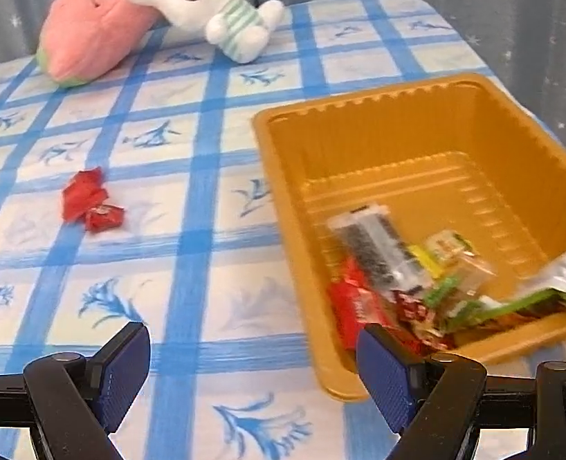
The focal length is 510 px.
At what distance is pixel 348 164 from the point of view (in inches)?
17.20

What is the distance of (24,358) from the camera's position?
331 millimetres

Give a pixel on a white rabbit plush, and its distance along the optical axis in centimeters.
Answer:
(214, 5), 58.0 centimeters

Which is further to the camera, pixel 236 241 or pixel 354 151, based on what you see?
pixel 354 151

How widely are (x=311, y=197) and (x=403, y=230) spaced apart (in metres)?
0.082

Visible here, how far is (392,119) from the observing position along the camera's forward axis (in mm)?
425

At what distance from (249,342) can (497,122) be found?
10.30 inches

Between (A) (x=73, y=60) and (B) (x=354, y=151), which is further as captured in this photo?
(A) (x=73, y=60)

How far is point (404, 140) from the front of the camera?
43.4cm

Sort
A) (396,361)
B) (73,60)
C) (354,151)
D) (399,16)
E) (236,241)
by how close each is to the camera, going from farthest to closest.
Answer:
(399,16)
(73,60)
(354,151)
(236,241)
(396,361)

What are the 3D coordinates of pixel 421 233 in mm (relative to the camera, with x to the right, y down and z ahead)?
(104, 3, 380)

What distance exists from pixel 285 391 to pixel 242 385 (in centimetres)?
2.7

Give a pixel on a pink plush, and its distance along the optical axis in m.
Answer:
[96,29], 0.595 m

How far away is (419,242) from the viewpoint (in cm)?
37.3

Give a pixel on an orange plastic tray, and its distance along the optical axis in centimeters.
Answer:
(449, 140), 43.9 centimeters

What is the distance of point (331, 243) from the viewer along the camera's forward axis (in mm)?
382

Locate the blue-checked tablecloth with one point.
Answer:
[186, 285]

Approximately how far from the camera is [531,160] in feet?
1.160

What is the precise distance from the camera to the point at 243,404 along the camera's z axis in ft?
0.960

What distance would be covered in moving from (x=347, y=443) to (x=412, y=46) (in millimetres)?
510

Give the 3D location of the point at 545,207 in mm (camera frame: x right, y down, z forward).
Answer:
(190, -14, 342)
